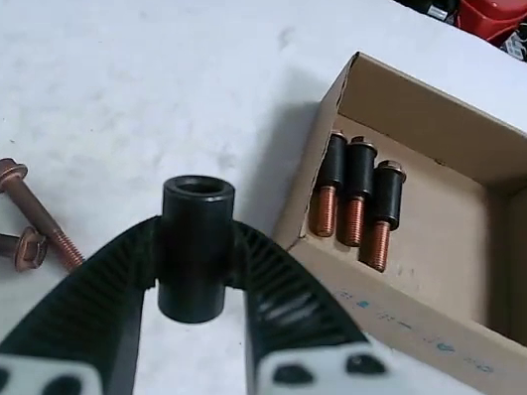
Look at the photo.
[request] Whats the length of the held sleeve
Measure in cm. No need to be exact. Number only.
[reply] 4
[request] How far does the held sleeve lie from the point of view of this shot (cm)? No need to be exact. Number only.
[reply] 12
